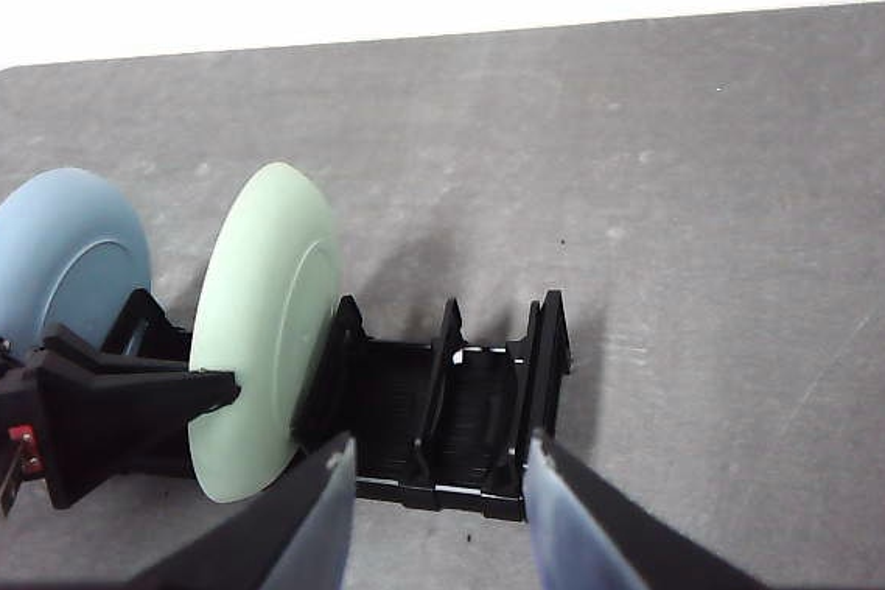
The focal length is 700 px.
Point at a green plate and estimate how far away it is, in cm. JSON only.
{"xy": [260, 355], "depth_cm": 33.3}
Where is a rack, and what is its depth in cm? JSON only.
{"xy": [461, 411], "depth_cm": 47.1}
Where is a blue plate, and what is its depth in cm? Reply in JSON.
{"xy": [50, 262], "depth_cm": 40.2}
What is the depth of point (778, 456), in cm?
41.5
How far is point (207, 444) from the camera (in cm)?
34.2
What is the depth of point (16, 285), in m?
0.382
